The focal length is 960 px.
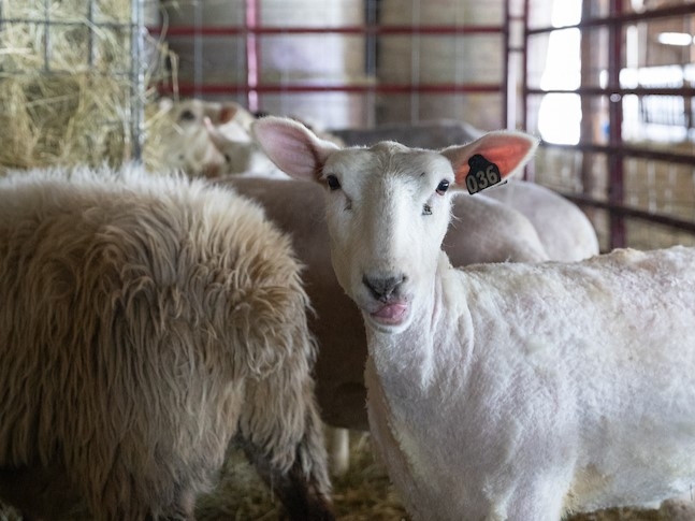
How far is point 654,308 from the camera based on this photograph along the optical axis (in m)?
2.63

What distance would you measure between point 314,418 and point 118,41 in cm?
256

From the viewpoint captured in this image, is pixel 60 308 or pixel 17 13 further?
pixel 17 13

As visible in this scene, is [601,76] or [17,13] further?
[601,76]

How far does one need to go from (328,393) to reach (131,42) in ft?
6.60

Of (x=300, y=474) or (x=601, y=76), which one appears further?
(x=601, y=76)

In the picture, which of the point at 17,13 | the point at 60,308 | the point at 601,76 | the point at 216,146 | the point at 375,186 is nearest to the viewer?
the point at 375,186

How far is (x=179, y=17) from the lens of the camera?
8338mm

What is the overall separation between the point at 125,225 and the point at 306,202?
1090 mm

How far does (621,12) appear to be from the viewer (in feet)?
19.0

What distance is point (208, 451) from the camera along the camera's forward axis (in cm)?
265

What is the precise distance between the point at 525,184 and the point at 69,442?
9.47 feet

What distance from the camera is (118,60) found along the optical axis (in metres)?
4.61

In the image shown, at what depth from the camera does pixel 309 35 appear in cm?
825

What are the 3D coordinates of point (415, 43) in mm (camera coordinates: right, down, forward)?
(624, -2000, 8870)

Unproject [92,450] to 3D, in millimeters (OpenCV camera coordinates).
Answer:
(-695, 519, 2622)

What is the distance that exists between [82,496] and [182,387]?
0.49 metres

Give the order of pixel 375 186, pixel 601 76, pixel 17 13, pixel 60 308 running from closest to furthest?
pixel 375 186, pixel 60 308, pixel 17 13, pixel 601 76

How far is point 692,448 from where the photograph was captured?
8.73ft

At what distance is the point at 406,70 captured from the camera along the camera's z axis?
29.7 feet

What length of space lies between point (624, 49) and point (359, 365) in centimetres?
331

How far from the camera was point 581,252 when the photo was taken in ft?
14.4

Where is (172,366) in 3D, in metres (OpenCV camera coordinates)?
(-0.48, 0.29, 2.63)
